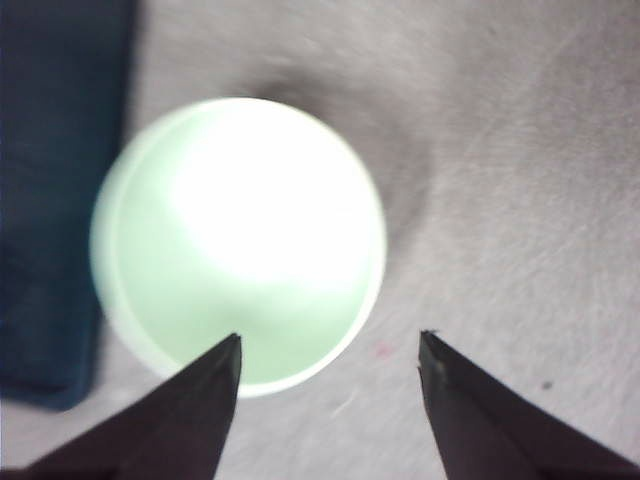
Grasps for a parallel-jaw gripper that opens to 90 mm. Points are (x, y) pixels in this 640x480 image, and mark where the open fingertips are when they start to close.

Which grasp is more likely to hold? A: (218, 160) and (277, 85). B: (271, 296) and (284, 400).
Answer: B

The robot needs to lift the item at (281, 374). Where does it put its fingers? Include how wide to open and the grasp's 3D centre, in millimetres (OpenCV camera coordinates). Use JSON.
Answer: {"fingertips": [[267, 293], [295, 389]], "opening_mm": 54, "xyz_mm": [-25, 55, 242]}

